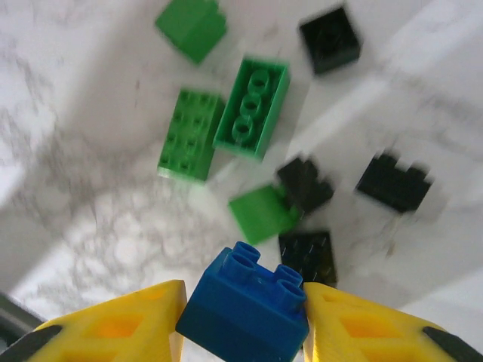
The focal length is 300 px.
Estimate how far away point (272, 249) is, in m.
0.199
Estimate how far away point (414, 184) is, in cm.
15.2
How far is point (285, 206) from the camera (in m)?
0.186
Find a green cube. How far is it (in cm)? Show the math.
Pixel: (253, 105)
Edges: (237, 153), (270, 61)
Apparent size = √((270 − 237)² + (153 − 61)²) = 98 px
Actual size ≈ 6.5 cm
Distance = focal length × actual size / apparent size = 300 × 6.5 / 98 = 19.9 cm
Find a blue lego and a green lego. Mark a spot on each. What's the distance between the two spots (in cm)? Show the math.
Blue lego: at (244, 313), depth ≈ 7.7 cm
Green lego: at (186, 154), depth ≈ 20.4 cm
Gap in the image plane ≈ 6.6 cm
Depth gap = 20.4 − 7.7 = 12.7 cm
Distance = √(gap in the image plane² + depth gap²) = √(6.6² + 12.7²) = 14.3 cm
